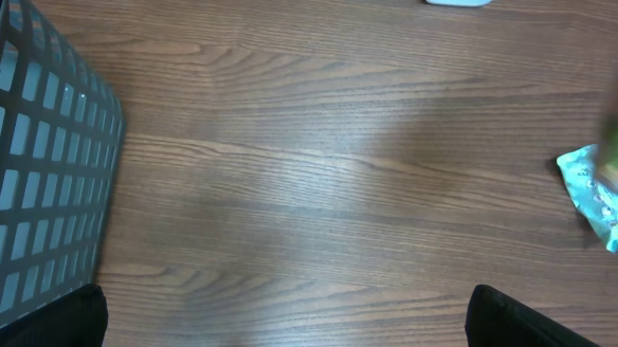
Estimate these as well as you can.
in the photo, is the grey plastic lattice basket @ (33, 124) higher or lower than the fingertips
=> Higher
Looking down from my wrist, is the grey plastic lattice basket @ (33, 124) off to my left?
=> Yep
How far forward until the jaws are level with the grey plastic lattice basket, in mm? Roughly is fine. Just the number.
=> 153
